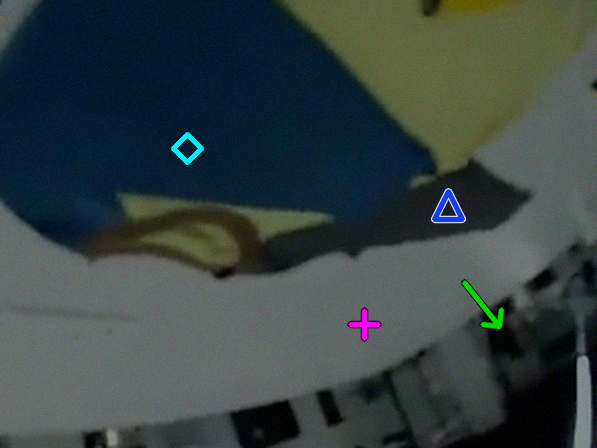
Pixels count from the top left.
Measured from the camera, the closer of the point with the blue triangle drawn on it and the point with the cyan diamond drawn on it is the point with the cyan diamond drawn on it.
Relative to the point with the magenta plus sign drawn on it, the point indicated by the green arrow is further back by 3591 millimeters.
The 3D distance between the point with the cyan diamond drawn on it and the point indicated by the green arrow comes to 4952 millimeters.
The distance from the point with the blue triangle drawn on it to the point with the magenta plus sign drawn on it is 420 millimeters.
